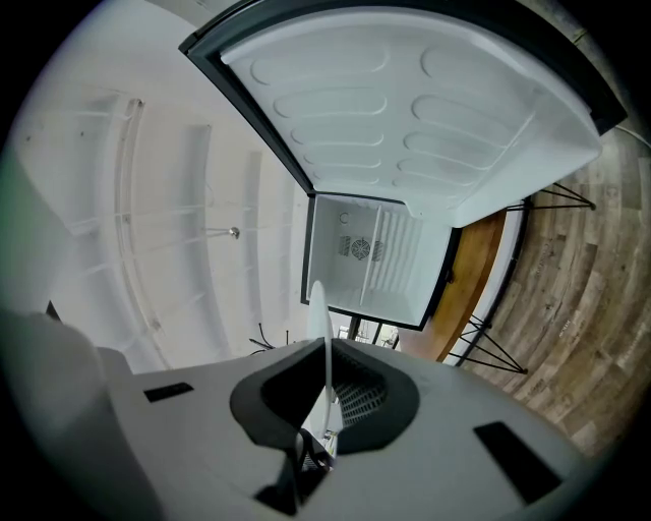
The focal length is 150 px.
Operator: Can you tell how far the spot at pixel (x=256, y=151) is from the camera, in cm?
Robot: Depth: 289.5 centimeters.
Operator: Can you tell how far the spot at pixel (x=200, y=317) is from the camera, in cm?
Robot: Depth: 242.5 centimeters.
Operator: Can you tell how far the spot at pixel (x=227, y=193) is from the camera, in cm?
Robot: Depth: 261.7 centimeters.
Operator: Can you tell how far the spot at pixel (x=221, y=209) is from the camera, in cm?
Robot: Depth: 257.4 centimeters.
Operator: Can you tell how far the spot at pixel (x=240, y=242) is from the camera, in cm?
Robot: Depth: 317.2 centimeters.
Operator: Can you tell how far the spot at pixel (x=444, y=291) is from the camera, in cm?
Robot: Depth: 44.5 centimeters.
